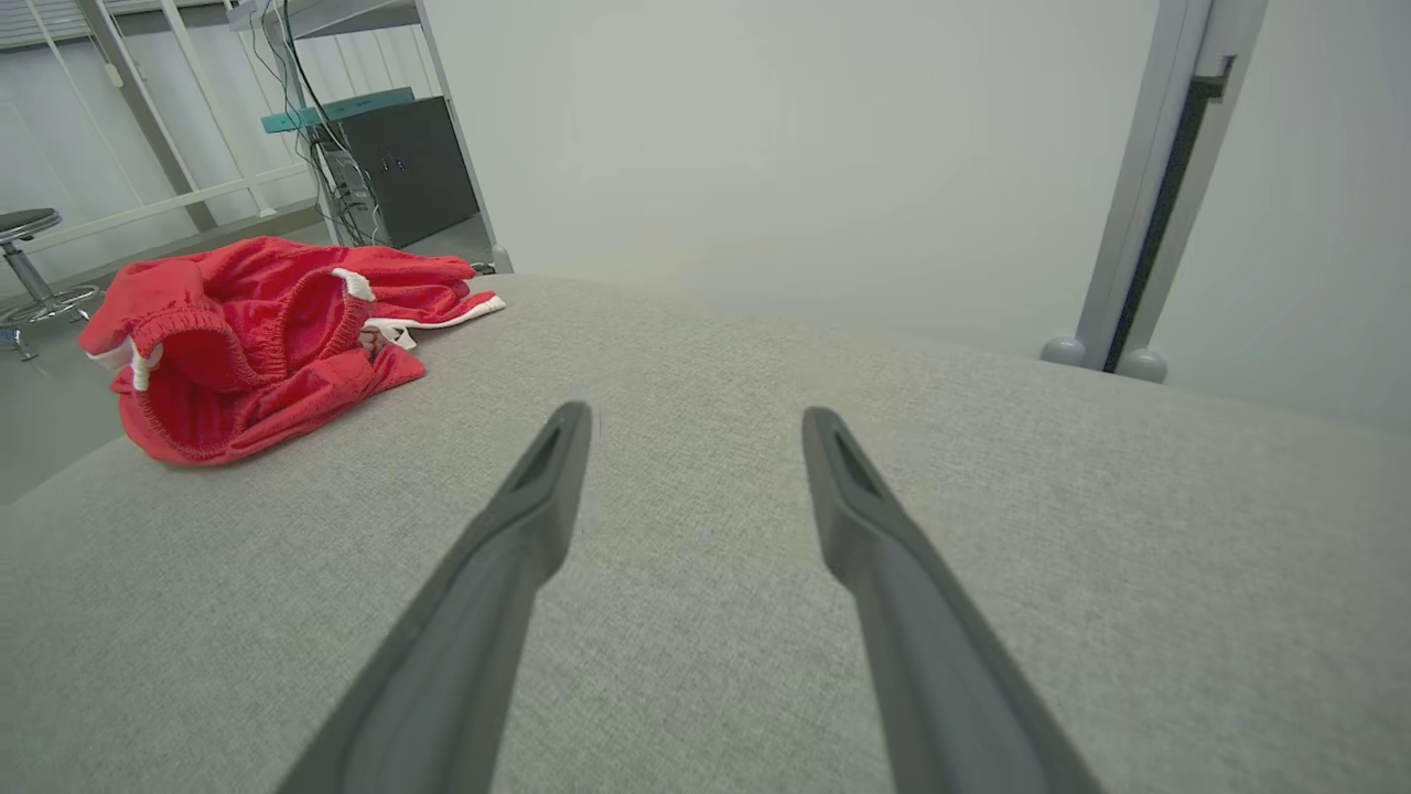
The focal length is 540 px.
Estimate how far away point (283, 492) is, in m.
0.28
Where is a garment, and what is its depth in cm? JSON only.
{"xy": [255, 335], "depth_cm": 32.9}
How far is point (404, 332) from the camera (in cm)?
39.9
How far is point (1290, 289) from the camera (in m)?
0.42
